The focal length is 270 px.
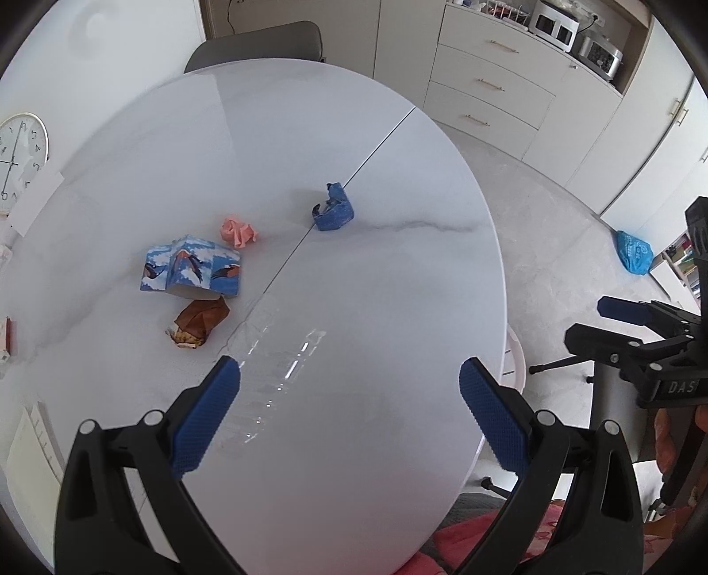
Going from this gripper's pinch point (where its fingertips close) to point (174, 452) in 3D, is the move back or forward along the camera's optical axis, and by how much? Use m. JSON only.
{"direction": "back", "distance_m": 0.076}

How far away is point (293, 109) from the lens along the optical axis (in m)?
0.378

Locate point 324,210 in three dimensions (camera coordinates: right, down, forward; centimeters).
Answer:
(-2.4, -7.7, 26.1)

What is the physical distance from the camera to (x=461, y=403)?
0.672ft

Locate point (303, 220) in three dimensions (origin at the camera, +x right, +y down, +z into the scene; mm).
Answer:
(-47, -71, 276)

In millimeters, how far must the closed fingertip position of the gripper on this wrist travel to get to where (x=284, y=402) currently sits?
104

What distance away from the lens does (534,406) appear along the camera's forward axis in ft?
2.857

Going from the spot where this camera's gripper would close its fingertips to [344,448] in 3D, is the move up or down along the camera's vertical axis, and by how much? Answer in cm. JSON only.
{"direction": "down", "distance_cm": 9.1}

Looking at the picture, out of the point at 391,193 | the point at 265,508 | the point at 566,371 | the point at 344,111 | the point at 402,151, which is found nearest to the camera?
the point at 265,508

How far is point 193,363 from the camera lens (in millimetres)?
208

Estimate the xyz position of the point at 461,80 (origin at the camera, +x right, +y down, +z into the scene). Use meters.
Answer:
(0.699, -1.284, 1.205)

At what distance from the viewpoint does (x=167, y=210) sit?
28.1 centimetres

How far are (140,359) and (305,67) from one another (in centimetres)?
65.5

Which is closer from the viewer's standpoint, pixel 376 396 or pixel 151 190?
pixel 376 396

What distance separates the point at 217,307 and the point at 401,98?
468mm

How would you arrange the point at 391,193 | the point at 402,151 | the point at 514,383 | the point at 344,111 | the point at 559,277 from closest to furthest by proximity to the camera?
the point at 391,193 → the point at 402,151 → the point at 344,111 → the point at 514,383 → the point at 559,277

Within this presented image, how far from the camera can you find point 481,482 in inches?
29.10

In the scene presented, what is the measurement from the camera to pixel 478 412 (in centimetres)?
8.6

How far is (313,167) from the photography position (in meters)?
0.312

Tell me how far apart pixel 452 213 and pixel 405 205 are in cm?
5.5

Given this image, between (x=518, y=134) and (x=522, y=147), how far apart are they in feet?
0.347

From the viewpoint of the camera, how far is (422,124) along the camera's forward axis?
373 millimetres

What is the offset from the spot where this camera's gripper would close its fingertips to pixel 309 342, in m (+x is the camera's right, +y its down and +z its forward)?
(-0.032, 0.010, 0.093)

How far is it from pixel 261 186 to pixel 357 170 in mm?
118

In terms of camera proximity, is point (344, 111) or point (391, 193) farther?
point (344, 111)

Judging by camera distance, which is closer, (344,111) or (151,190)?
(151,190)

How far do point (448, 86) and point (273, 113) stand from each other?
1.550 meters
